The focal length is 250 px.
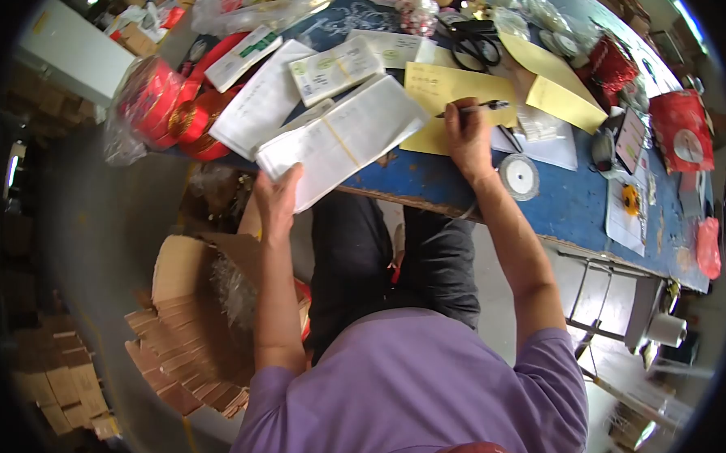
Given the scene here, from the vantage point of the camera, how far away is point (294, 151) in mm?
369

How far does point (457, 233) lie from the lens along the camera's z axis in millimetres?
491

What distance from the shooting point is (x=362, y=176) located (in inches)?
15.65

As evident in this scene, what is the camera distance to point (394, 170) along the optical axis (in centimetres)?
39.4

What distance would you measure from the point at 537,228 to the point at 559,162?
140mm

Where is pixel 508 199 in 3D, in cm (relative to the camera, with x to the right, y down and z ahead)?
(22.0, -4.0, 33.2)

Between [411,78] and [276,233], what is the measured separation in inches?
13.34

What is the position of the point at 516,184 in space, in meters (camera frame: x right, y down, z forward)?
(0.261, -0.070, 0.364)

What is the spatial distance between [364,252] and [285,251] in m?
0.209

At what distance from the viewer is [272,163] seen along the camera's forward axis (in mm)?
351

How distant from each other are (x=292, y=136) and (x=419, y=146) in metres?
0.200

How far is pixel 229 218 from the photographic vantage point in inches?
37.56

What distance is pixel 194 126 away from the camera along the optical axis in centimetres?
35.4

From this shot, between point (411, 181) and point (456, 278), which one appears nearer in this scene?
point (411, 181)

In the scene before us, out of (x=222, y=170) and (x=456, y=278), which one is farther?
(x=222, y=170)

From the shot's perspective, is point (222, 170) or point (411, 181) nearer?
point (411, 181)

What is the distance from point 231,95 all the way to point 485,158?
46.2 cm

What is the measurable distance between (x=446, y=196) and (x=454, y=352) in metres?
0.242

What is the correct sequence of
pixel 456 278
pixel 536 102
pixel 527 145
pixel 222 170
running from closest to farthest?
pixel 536 102 → pixel 527 145 → pixel 456 278 → pixel 222 170

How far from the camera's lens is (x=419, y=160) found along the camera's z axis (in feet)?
1.267

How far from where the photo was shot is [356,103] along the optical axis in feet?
1.236

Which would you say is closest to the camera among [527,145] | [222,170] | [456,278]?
[527,145]

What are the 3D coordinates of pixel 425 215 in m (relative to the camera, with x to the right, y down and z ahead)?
(0.131, -0.022, 0.512)
